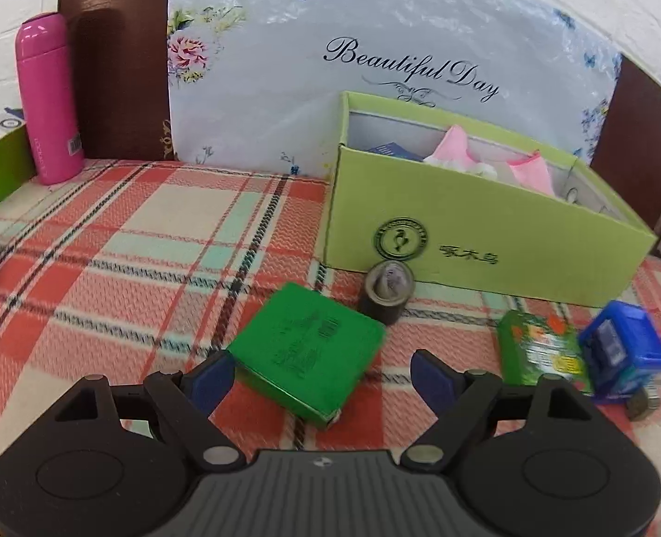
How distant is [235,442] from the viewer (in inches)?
5.62

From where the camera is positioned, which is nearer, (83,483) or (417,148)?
(83,483)

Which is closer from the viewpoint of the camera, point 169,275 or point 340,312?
point 340,312

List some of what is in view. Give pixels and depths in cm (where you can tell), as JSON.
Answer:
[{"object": "blue box", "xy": [622, 351]}, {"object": "green box", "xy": [308, 356], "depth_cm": 16.4}]

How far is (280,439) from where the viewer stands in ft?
0.49

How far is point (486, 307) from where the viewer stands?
233 millimetres

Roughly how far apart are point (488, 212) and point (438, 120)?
15.6 centimetres

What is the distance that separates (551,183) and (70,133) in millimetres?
551

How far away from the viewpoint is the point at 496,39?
0.25 metres

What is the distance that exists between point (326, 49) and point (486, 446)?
12.68 inches

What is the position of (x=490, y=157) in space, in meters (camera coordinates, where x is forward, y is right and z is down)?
(0.325, 0.170, -0.118)

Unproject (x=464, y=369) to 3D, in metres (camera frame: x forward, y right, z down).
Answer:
(0.192, 0.081, 0.061)

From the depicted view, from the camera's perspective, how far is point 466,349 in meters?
0.20

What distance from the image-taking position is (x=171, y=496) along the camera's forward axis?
0.146ft

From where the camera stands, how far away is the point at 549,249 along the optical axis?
0.21m

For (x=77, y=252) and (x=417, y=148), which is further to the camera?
(x=417, y=148)

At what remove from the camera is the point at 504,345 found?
0.20 meters
